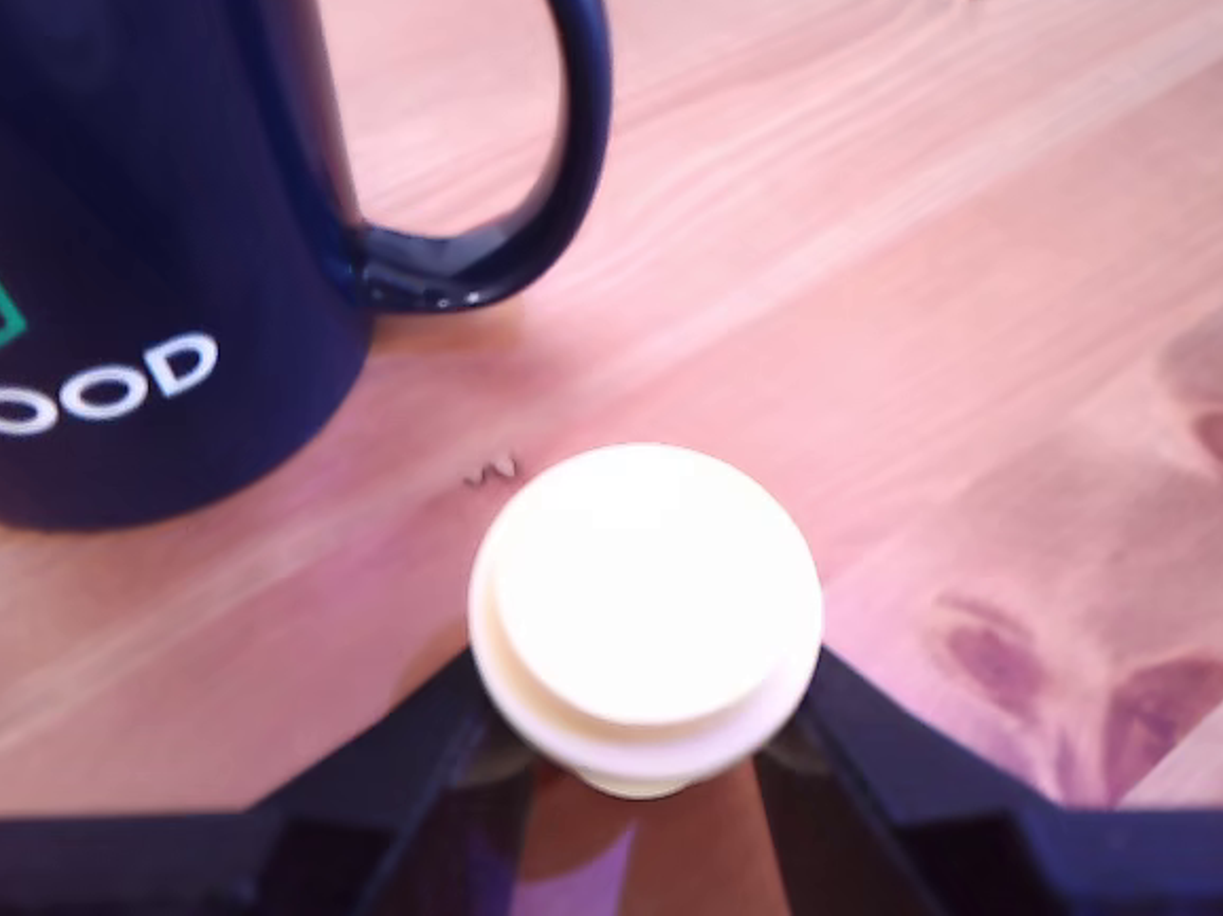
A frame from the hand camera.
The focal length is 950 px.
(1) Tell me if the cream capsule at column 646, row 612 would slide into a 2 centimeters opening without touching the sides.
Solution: No
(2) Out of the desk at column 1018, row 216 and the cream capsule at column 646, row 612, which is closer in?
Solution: The cream capsule
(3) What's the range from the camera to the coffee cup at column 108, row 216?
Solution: 10 centimeters
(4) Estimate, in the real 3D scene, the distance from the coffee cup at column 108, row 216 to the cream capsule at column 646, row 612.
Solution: 7 centimeters
